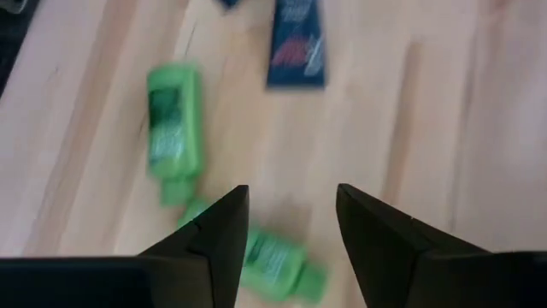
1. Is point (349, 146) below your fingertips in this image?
no
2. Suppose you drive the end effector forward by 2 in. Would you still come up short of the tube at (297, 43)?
yes
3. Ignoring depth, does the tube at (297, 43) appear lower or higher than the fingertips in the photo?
higher
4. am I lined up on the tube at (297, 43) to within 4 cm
no
